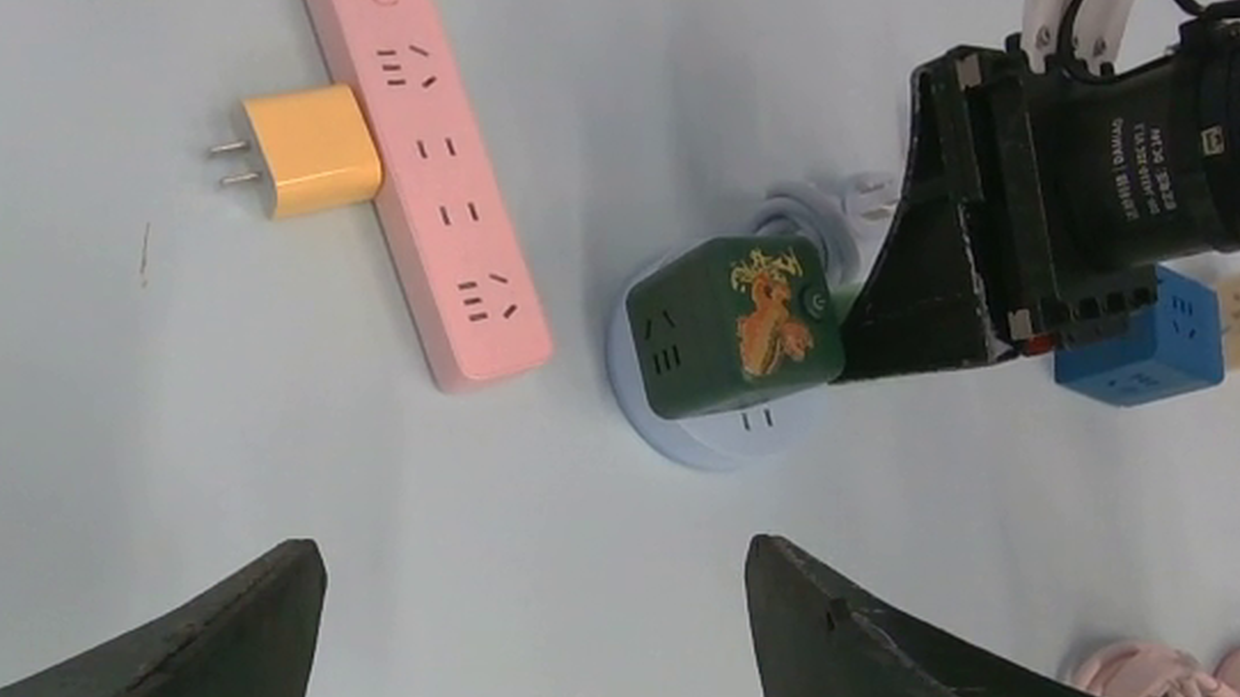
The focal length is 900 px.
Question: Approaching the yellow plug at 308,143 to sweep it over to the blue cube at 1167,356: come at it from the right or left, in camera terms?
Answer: left

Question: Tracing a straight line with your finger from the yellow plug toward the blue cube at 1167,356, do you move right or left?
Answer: right

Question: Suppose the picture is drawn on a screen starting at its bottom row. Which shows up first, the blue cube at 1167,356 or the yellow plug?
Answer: the blue cube

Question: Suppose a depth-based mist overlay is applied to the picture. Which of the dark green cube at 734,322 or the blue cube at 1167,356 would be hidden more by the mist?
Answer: the blue cube

